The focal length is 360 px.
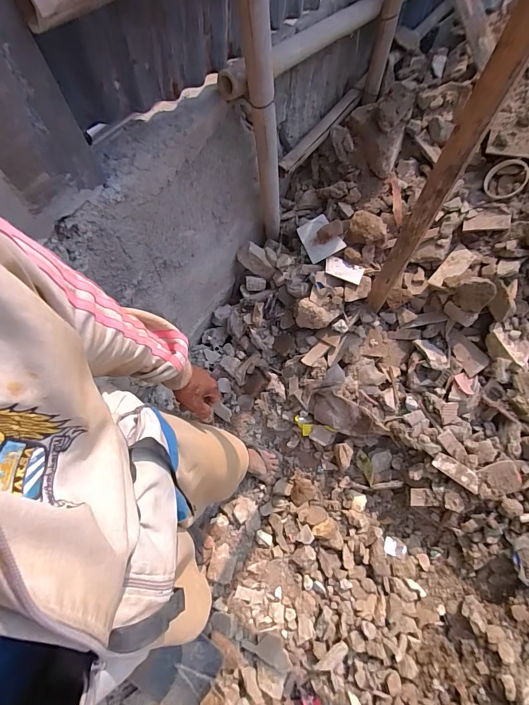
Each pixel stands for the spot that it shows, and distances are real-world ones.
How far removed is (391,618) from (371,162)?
5.094ft

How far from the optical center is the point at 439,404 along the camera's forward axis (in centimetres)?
111.3

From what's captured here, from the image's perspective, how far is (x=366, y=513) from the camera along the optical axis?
1207 millimetres

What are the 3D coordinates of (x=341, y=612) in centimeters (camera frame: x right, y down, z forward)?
(23.3, 79.1, 108.4)

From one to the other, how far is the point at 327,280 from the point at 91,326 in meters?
1.011

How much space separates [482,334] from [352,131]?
0.919m

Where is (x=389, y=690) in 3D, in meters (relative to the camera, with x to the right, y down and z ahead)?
(0.351, 0.953, 1.006)

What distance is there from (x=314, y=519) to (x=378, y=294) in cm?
81.0

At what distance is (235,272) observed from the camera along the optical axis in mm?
1430

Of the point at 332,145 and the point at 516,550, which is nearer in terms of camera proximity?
the point at 516,550

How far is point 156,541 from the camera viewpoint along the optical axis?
0.379 meters

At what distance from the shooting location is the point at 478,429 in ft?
3.593

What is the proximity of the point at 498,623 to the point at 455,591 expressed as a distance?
12.2cm

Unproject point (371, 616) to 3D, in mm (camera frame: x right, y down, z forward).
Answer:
(318, 783, 1056)

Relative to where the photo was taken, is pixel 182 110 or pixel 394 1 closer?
pixel 182 110

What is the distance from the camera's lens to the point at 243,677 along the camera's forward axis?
1010 millimetres

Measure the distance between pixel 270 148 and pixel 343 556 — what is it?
128.0 centimetres

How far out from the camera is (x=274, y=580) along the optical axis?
3.825 ft

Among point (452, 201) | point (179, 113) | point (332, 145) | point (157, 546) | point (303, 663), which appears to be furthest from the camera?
point (332, 145)

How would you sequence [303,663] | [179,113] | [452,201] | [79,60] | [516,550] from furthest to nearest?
1. [452,201]
2. [303,663]
3. [516,550]
4. [179,113]
5. [79,60]

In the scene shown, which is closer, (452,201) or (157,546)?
(157,546)

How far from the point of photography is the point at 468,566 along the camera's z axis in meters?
1.066

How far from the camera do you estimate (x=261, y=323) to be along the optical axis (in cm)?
136.7
